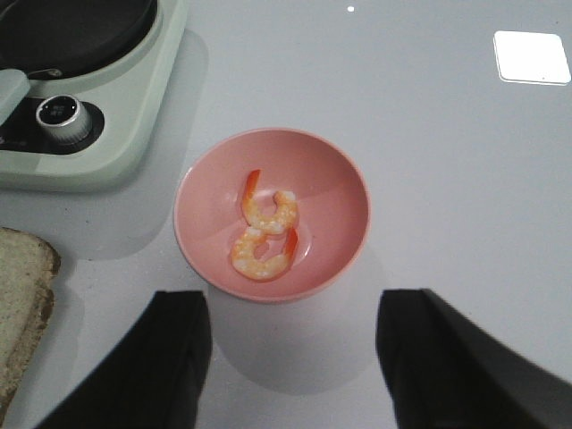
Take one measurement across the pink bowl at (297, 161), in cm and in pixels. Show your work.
Real span: about 13.3 cm
Edges: (174, 215), (369, 215)
Span in pixels = 369 - 174 = 195 px
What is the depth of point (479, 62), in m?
0.452
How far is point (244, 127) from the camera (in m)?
0.414
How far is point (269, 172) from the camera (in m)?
0.357
